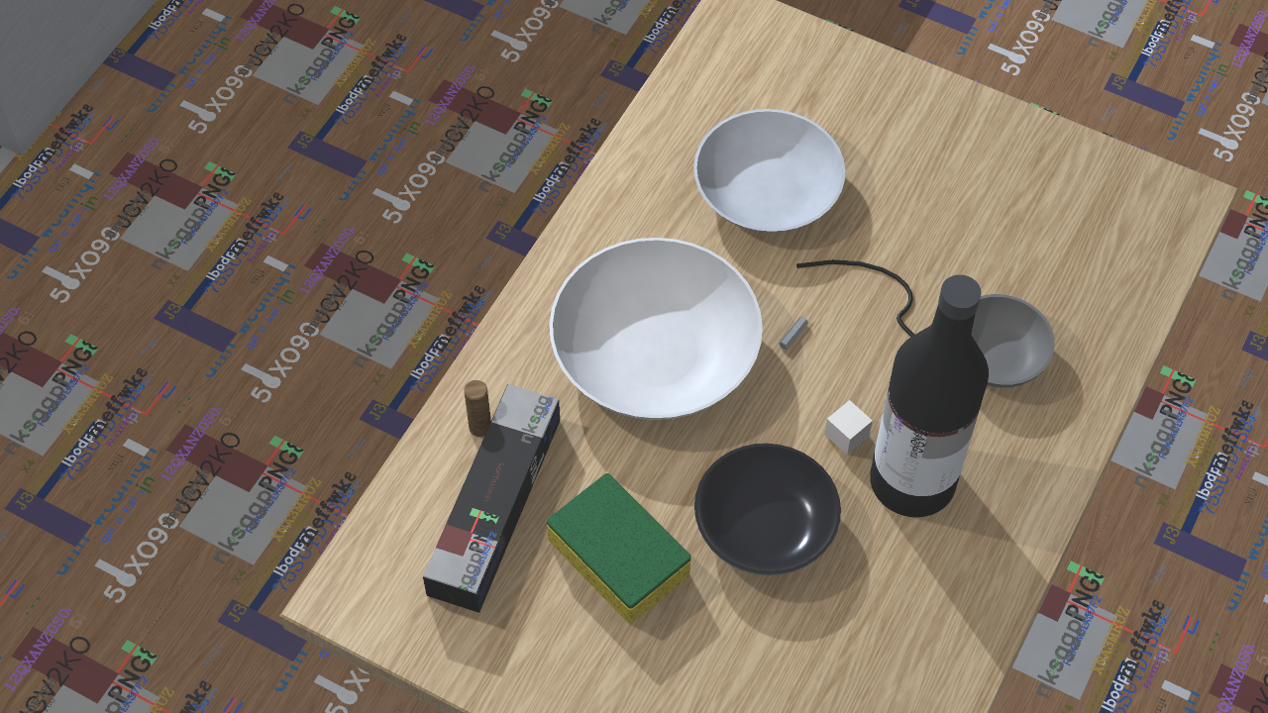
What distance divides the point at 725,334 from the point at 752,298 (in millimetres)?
44

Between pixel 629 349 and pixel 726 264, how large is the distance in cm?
11.7

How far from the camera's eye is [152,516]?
2.693 meters

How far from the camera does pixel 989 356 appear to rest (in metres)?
1.864

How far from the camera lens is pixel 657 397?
184.0cm

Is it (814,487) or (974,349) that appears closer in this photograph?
(974,349)

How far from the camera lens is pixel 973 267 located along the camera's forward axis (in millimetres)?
1920

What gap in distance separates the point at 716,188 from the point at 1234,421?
1126mm

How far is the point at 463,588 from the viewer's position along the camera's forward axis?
170.5 cm

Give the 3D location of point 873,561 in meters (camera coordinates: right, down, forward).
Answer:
(0.205, 0.176, 1.762)

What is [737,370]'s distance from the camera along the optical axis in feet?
6.007

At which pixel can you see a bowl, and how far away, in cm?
(767,509), 178.3 cm

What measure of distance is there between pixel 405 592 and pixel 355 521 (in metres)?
0.083

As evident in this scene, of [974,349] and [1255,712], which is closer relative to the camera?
[974,349]

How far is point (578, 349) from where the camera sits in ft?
6.081

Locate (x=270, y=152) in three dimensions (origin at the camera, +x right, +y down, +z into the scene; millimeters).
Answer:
(-529, -297, 3000)

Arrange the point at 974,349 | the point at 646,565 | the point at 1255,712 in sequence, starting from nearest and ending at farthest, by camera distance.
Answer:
the point at 974,349, the point at 646,565, the point at 1255,712

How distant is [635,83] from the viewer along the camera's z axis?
10.071 ft
